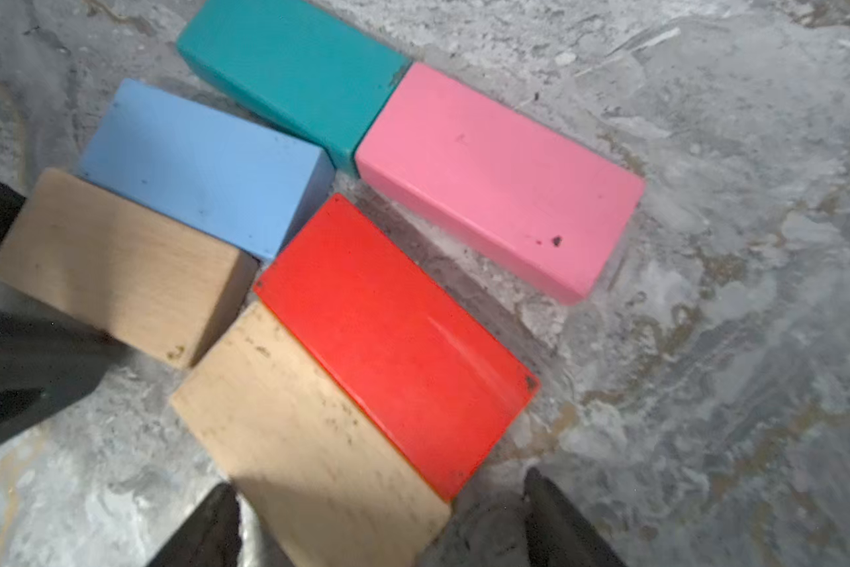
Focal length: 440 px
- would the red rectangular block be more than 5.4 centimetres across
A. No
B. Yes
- A. No
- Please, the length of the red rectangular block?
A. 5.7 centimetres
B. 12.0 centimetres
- A. 5.7 centimetres
